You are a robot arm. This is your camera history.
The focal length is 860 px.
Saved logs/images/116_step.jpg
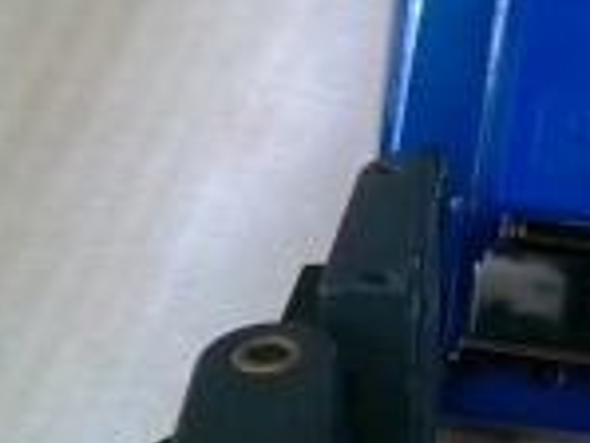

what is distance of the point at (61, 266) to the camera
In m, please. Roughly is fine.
About 0.13m.

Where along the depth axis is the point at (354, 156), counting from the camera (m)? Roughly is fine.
Estimated at 0.13m.

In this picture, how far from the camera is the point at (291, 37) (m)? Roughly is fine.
Depth: 0.13m.

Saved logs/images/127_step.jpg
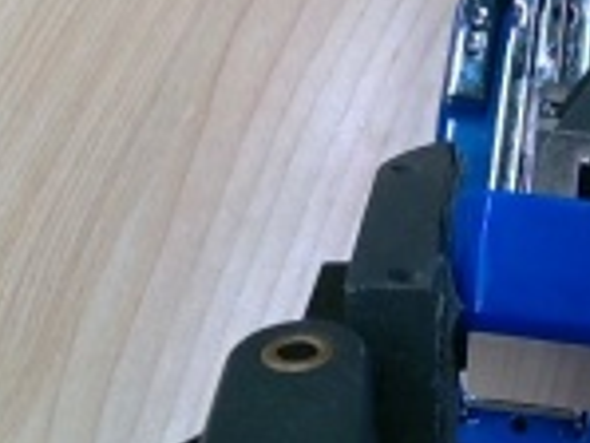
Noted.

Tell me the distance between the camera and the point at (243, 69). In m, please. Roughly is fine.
0.24m, roughly.

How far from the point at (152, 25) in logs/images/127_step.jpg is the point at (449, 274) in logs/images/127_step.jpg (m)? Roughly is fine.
roughly 0.20m

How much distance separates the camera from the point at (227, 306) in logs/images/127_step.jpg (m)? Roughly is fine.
That's 0.21m.

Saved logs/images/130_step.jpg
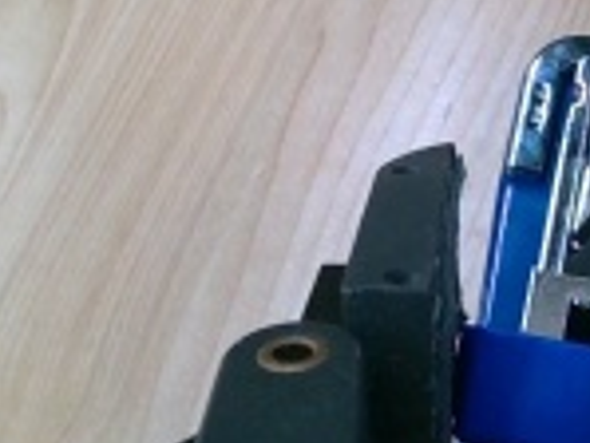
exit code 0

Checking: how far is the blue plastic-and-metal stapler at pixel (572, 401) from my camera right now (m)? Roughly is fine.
Depth: 0.08m.

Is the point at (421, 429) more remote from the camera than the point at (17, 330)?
No

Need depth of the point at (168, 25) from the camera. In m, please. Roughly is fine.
Roughly 0.29m from the viewpoint.

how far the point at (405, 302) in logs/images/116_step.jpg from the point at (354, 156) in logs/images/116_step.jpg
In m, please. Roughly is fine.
Best guess: 0.06m.

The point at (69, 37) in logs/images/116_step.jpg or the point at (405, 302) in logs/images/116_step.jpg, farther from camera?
It would be the point at (69, 37) in logs/images/116_step.jpg.

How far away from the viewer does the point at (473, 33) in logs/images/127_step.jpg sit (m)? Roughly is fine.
Looks like 0.22m.

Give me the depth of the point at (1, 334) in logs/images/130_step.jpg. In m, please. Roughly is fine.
It's about 0.25m away.

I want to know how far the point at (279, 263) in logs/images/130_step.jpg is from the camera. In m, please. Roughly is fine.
That's 0.24m.

